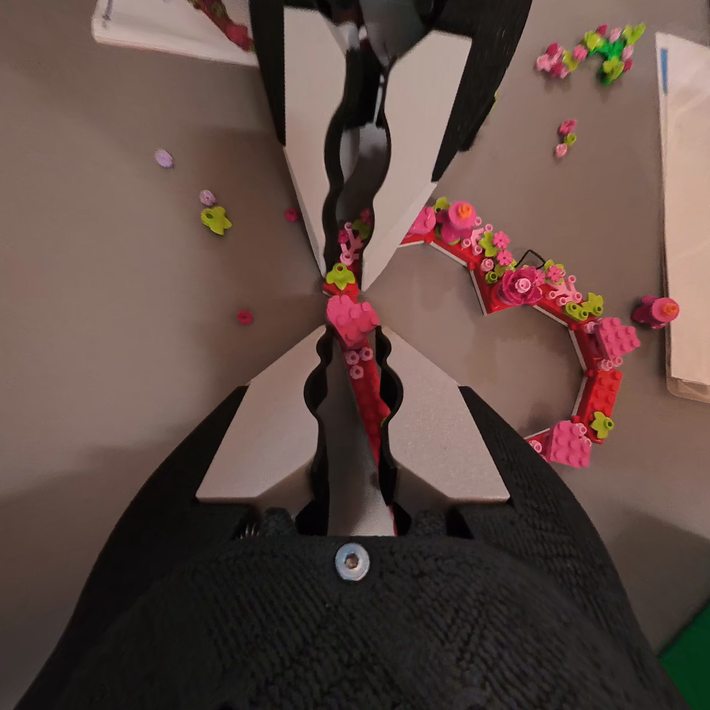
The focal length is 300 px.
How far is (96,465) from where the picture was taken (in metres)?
0.147

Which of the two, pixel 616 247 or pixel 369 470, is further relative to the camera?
pixel 616 247

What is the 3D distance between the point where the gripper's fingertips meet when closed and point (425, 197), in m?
0.067

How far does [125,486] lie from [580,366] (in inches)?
10.73

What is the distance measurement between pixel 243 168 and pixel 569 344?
232 mm

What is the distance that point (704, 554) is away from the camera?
0.194 metres

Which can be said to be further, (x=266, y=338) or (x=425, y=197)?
(x=266, y=338)

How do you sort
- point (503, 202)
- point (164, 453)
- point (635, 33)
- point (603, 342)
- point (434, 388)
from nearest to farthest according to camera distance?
point (434, 388), point (164, 453), point (603, 342), point (503, 202), point (635, 33)

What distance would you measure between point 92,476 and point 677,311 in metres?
0.352

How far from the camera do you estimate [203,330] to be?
16.2cm

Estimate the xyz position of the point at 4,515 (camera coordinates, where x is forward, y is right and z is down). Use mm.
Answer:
(138, -163, 74)

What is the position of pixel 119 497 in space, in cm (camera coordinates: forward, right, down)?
(14.7, -11.6, 7.0)

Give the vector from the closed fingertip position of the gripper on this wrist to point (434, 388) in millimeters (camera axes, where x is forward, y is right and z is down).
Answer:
(-59, 26, 24)

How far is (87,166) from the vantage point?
161 millimetres

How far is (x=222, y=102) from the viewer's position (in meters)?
0.177

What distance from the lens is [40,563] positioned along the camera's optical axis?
13.9 cm

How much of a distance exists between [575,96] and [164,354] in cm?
33.1

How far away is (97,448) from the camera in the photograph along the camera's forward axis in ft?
0.484

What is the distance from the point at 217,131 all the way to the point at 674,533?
1.242 feet

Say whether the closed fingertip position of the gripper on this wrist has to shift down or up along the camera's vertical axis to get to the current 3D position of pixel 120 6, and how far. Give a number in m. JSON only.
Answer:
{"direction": "up", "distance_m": 0.189}

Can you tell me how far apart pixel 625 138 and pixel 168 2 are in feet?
1.052

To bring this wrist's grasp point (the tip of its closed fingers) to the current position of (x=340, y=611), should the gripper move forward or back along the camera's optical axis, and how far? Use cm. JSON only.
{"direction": "back", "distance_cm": 10.9}

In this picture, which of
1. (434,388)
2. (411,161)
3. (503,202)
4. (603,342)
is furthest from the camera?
(503,202)

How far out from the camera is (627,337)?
0.181 metres

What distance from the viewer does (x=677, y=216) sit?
0.220 meters

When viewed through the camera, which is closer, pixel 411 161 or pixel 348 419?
pixel 411 161

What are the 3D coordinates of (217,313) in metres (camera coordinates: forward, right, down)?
(0.164, -0.076, -0.023)
